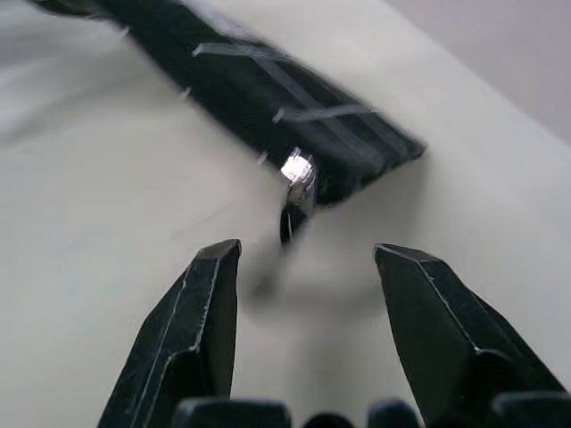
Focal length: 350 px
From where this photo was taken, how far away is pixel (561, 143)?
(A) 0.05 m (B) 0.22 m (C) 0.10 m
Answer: (B)
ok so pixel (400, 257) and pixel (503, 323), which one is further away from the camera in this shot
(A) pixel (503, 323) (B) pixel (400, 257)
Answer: (B)
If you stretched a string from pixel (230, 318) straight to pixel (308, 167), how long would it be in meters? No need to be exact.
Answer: 0.05 m
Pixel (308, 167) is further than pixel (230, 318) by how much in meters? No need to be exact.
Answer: 0.02 m
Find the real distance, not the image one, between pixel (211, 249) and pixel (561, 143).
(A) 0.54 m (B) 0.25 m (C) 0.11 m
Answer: (B)
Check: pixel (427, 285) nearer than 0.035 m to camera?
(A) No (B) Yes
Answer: (A)
